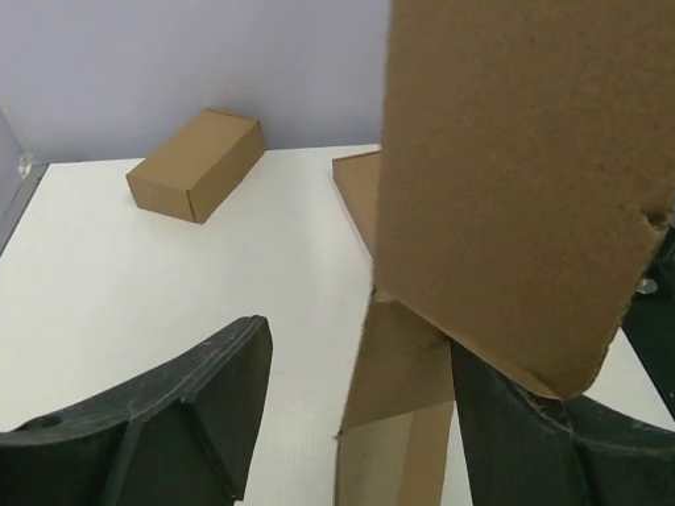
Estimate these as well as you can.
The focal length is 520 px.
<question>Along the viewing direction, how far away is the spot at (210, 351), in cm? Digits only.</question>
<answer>11.2</answer>
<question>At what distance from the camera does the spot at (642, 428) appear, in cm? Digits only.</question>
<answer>6.9</answer>
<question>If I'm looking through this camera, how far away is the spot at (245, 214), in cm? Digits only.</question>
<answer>69.0</answer>
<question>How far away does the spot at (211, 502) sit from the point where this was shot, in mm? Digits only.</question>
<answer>100</answer>
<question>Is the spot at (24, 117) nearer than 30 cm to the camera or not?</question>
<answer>No</answer>
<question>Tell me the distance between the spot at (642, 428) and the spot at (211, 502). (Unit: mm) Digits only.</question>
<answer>78</answer>
